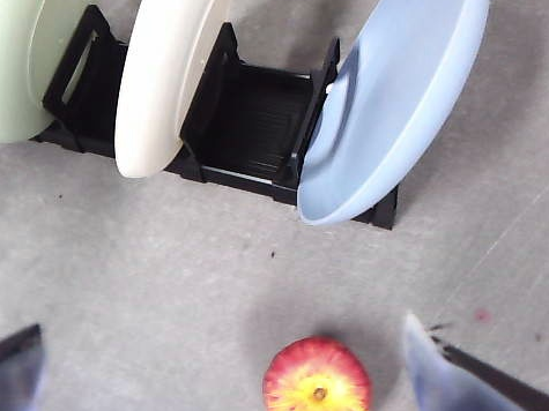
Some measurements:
Query: Check the distance from my fingertips to the plate near x=435, y=20. Use a full sentence.
Result: Distance from the claw tips to the plate near x=435, y=20 is estimated at 10.1 inches.
Query: Measure the sideways offset of the apple from the jaws. Use a full sentence.
Result: Compared with the fingertips, the apple sits off to the side by 2.2 inches right.
Query: Does the hand have to go higher or lower in its camera image to point at the apple? Use a full sentence.
Result: To point right at the apple, the image-frame shift for the gripper is down.
Query: Compute the distance along the gripper's forward axis from the finger tips to the apple. Use a full sentence.
Result: The forward distance from the fingertips along the gripper's pointing direction to the apple is 6.2 inches.
